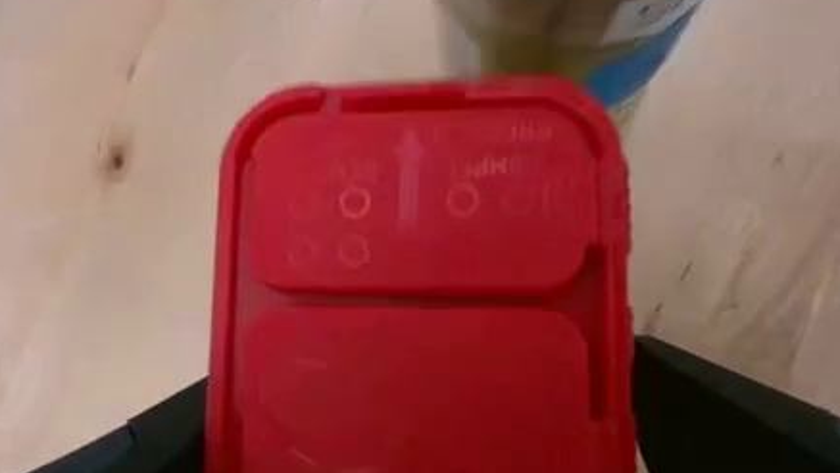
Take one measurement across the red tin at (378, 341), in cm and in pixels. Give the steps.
True span ≈ 5.1 cm
Opposite edges: (212, 341), (629, 341)
Apparent span = 629 - 212 = 417 px
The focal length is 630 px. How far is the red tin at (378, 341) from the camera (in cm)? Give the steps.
Distance = focal length · true span / apparent span = 630 · 5.1 / 417 = 7.7 cm
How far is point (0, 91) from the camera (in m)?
0.181
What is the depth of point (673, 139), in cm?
15.1
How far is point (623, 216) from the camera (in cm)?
7.5
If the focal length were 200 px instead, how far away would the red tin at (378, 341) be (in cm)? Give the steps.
Distance = focal length · true span / apparent span = 200 · 5.1 / 417 = 2.4 cm
